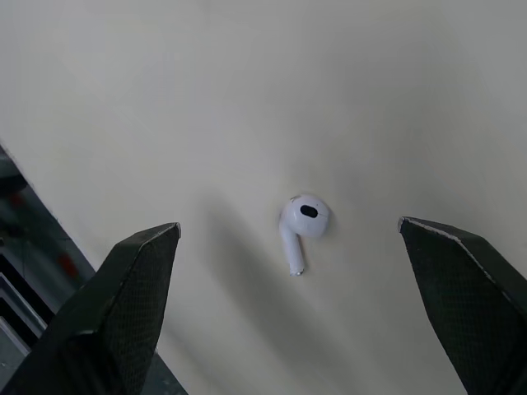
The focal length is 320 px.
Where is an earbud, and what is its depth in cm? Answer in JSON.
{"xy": [300, 223], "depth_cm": 12.2}
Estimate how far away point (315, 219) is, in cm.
12.1
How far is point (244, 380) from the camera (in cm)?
14.4
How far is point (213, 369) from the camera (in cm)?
14.5
